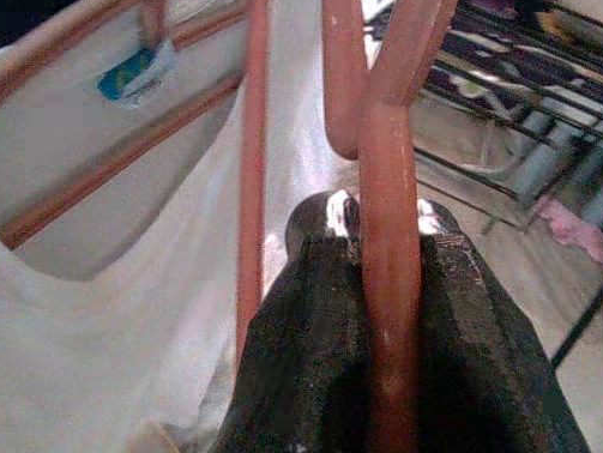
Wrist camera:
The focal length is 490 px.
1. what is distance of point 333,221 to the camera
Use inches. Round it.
Roughly 3in
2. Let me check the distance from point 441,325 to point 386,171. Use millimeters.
Roughly 22mm
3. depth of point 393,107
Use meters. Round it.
Roughly 0.07m
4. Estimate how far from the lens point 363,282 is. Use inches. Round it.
Roughly 3in
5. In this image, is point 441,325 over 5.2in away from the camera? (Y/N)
N
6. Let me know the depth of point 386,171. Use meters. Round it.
Roughly 0.07m
